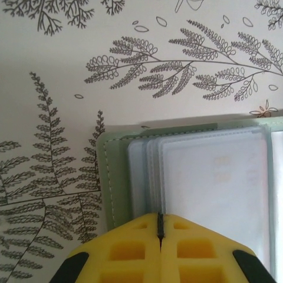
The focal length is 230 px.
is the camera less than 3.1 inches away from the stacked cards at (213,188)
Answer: no
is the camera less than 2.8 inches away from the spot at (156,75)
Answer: no
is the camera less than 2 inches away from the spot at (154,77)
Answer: no
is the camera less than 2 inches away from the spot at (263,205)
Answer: no
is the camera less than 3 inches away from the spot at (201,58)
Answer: no
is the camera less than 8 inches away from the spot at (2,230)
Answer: yes
